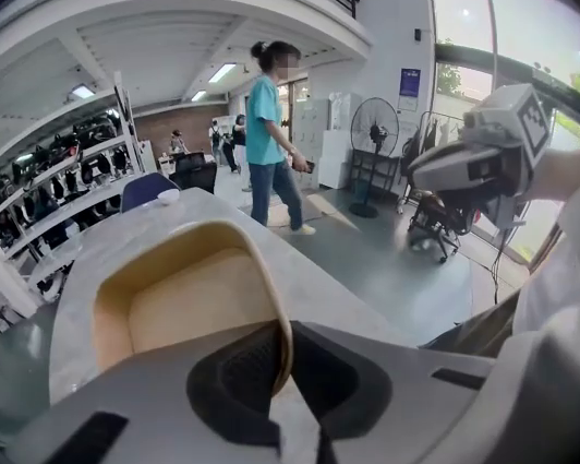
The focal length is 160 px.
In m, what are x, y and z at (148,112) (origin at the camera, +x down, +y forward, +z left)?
(-4.146, 3.849, 4.704)

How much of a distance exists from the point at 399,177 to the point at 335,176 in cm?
114.8

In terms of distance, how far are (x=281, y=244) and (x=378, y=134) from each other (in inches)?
81.75

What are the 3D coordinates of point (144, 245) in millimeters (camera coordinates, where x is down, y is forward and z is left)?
(37, 427, 472)

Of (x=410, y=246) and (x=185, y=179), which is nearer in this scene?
(x=185, y=179)

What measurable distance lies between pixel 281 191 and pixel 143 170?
5.631ft

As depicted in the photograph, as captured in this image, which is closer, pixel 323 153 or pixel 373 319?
pixel 373 319

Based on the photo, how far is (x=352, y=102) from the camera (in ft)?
7.857

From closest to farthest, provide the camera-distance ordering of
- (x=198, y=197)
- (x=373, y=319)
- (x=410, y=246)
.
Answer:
(x=373, y=319) < (x=198, y=197) < (x=410, y=246)

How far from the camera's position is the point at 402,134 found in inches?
87.36

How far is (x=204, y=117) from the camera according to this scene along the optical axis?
4.881m

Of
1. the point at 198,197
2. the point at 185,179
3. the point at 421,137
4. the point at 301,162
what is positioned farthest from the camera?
the point at 421,137

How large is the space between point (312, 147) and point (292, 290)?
3.545 meters

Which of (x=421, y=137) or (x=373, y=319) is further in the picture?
(x=421, y=137)

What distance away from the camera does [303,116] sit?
3.091m

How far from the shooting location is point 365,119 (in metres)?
2.363

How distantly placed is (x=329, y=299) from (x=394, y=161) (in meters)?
3.035

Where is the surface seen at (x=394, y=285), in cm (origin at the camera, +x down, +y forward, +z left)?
(45.8, 127.9, -91.7)

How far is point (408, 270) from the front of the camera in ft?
4.653

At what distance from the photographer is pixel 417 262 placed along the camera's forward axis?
1499mm

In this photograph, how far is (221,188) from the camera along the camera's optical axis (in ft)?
12.795

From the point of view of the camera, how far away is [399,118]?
7.042 feet

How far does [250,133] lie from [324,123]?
8.258ft
